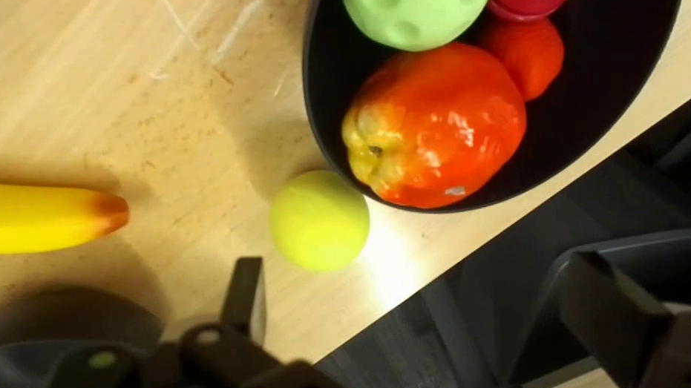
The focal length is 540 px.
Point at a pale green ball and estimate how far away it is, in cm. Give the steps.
Position in the image: (416, 15)
Opposite edges: (352, 20), (474, 20)
Span in the image = 474 - 352 = 122 px
Real span ~ 5.3 cm
Depth = focal length * real span / span in the image = 540 * 5.3 / 122 = 23.5 cm
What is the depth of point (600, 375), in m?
0.964
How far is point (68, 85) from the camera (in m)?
0.268
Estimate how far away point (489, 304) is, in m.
1.511
